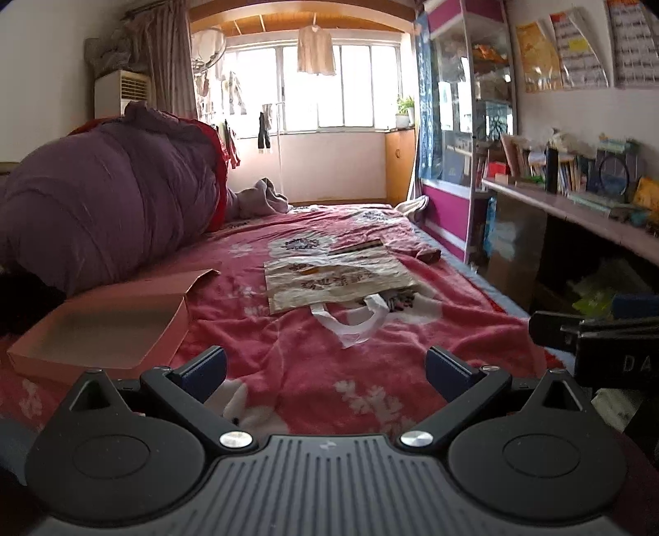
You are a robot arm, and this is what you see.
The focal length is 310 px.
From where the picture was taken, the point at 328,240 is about 38 inches away.
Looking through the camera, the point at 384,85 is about 131 inches away.
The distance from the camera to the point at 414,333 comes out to 19 inches.
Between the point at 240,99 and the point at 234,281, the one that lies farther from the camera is the point at 240,99.
